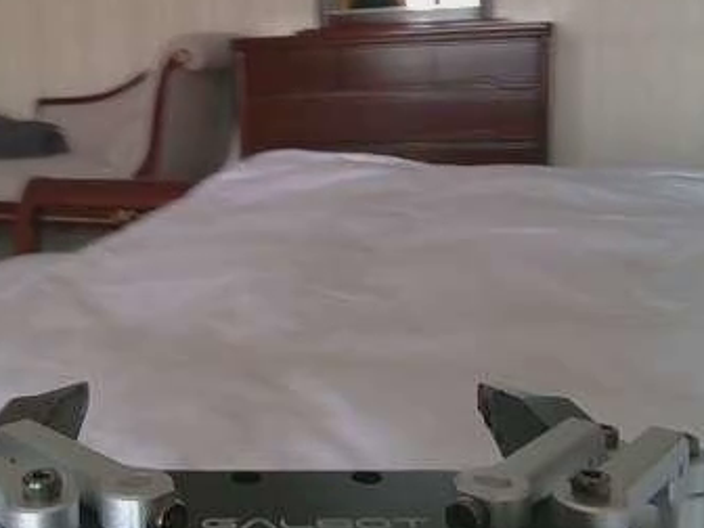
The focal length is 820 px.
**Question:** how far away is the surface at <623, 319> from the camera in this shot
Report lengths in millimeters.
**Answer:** Somewhere near 692 millimeters.

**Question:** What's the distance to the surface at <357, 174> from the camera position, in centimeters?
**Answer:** About 136.4 centimeters from the camera.

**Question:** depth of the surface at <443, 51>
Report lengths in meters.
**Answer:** Around 2.901 meters.

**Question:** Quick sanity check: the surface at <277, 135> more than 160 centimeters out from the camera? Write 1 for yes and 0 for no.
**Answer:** 1

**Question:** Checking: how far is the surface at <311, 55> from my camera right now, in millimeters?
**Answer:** Close to 2995 millimeters.

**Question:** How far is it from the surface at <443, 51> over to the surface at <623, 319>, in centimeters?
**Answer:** Best guess: 234.9 centimeters.

